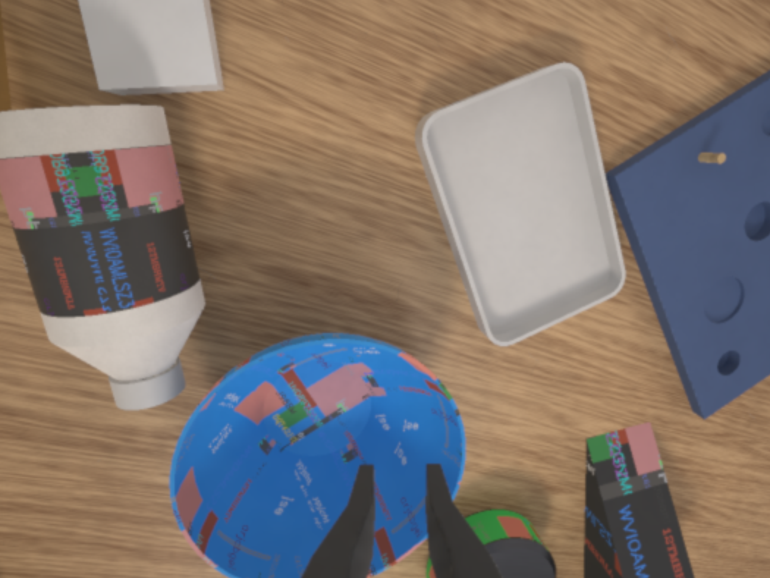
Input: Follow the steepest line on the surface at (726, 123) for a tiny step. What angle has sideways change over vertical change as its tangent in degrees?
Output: 90°.
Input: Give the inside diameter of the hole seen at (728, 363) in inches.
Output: 0.8in.
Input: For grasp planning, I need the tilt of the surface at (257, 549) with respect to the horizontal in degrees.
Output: 68°.
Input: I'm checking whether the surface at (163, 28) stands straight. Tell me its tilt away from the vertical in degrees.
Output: 90°.
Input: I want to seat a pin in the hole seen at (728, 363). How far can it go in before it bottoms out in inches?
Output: 0.4in.
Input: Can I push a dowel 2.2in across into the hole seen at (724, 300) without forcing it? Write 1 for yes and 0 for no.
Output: 0
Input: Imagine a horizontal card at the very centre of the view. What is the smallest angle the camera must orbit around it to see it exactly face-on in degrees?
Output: 21°.
